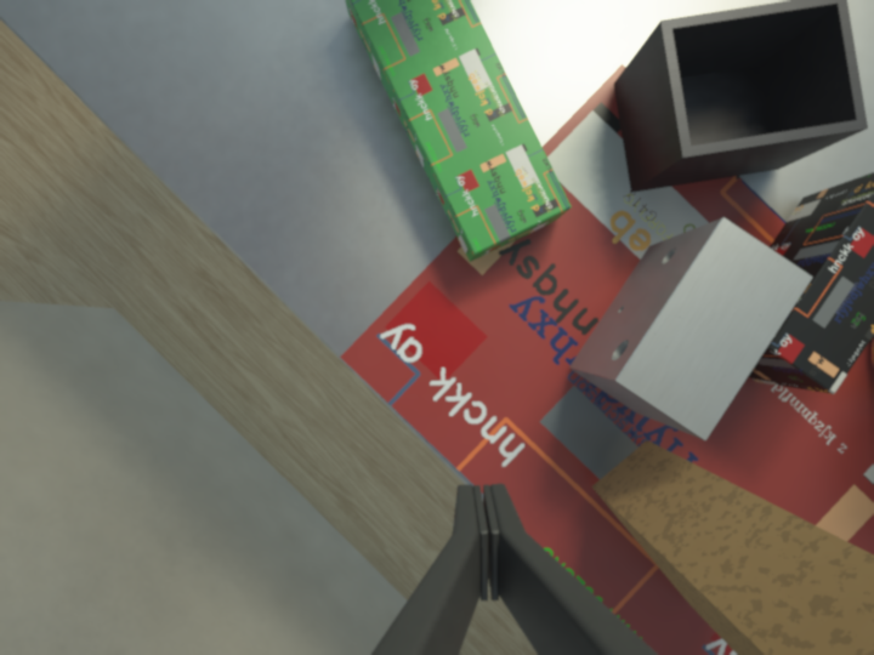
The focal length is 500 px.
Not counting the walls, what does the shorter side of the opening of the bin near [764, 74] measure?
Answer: 6 cm.
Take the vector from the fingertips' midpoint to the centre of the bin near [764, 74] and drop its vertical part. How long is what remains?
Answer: 24 cm.
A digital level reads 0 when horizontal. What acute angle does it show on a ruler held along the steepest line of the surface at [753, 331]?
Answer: 0°.
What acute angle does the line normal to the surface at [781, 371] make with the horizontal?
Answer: 0°.
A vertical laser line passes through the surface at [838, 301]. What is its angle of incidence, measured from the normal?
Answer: 0°.
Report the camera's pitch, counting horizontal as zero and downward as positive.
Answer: 89°.
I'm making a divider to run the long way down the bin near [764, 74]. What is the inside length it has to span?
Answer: 9 cm.
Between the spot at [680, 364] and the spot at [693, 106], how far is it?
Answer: 18 cm.
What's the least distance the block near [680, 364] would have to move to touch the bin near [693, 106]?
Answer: 4 cm.
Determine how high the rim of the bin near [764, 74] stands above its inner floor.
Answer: 6 cm.
